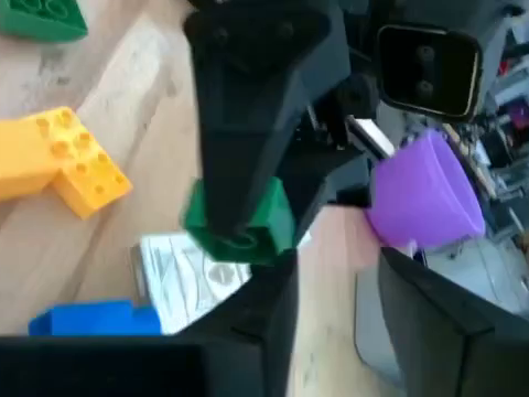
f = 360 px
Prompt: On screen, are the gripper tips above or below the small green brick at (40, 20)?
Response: Below.

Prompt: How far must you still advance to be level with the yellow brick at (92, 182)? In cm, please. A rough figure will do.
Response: About 11 centimetres.

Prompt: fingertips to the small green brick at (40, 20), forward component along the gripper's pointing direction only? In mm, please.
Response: About 156 millimetres.

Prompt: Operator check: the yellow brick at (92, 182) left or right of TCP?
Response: Left.

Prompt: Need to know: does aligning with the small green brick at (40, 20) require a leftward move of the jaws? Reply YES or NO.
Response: YES.

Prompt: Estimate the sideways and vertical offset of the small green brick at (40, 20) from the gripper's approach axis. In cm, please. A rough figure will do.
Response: Left: 18 centimetres, up: 8 centimetres.

